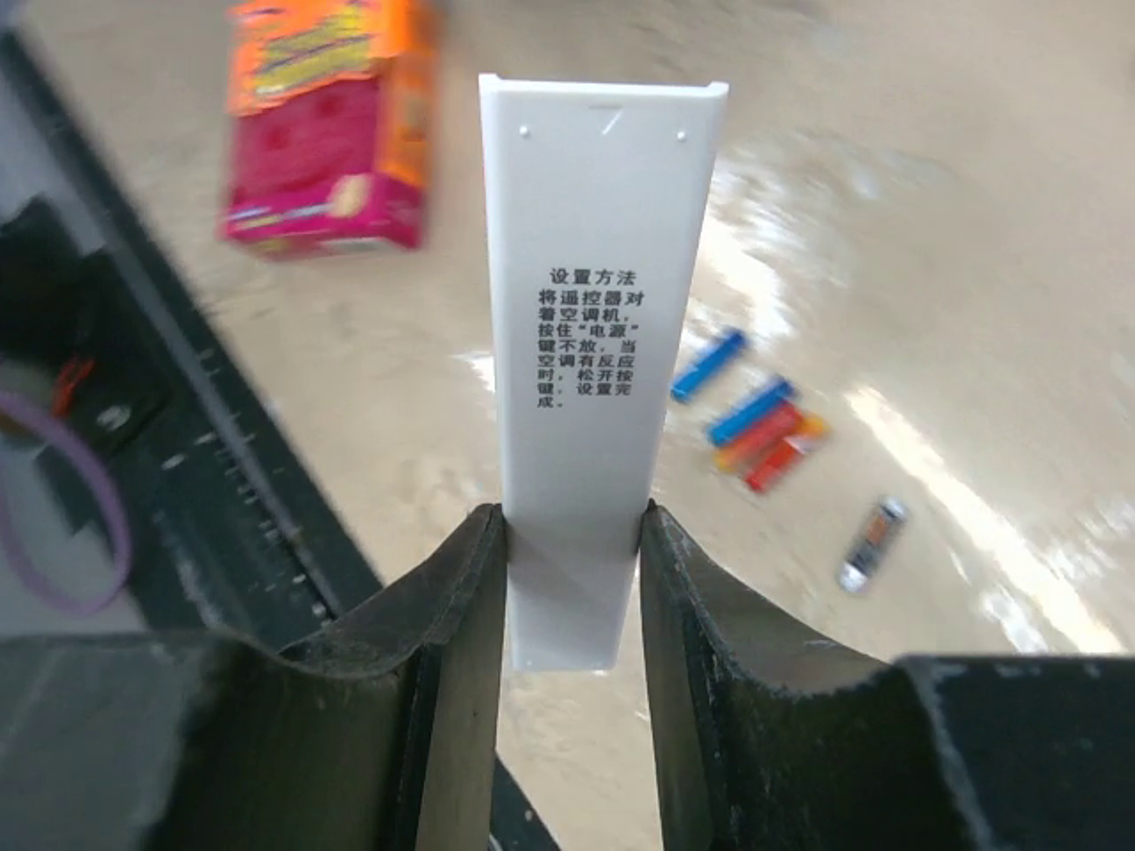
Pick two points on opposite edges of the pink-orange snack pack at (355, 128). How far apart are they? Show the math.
Physical size ≈ 11.0 cm
Opposite edges: (234, 123), (432, 132)
Size in pixels = √((432 - 234)² + (132 - 123)²) = 198 px
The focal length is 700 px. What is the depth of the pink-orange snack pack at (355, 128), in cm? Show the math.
Depth = focal length · physical size / size in pixels = 700 · 11.0 / 198 = 38.9 cm
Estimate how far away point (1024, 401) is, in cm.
28.2
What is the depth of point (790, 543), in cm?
30.9
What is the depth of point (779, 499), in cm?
31.2
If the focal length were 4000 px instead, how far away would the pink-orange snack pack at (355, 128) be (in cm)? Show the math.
Depth = focal length · physical size / size in pixels = 4000 · 11.0 / 198 = 222.2 cm
